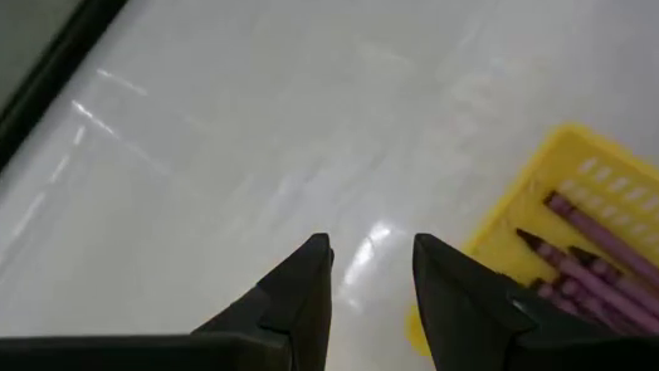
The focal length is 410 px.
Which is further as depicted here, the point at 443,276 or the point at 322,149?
the point at 322,149

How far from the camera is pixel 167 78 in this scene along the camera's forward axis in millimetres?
294

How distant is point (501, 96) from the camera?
0.727ft

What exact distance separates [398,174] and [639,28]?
15.1 cm

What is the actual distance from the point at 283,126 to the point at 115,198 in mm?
128

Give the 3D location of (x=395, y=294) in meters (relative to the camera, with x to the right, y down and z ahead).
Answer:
(0.035, 0.058, 0.216)

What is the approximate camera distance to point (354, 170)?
237 mm

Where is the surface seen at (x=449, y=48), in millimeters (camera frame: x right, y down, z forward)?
(71, -81, 238)

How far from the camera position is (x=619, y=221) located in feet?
0.60

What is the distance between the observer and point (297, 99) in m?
0.26

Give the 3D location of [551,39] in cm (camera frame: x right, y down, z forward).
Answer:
(12.4, -8.1, 22.4)

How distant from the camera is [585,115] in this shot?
0.21 metres

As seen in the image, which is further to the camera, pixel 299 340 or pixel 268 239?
pixel 268 239

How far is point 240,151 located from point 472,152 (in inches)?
5.51

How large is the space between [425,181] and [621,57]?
0.401 feet

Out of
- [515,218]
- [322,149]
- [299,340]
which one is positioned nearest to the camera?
[299,340]

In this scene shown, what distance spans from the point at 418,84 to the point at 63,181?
0.26m

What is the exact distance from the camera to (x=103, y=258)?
26.7cm

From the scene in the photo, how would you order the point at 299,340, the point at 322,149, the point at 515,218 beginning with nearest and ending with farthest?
the point at 299,340
the point at 515,218
the point at 322,149

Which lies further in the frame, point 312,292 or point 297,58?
point 297,58

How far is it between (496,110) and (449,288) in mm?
169

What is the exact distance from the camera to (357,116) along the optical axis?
0.24 metres

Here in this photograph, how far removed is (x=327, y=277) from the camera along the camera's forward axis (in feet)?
0.30
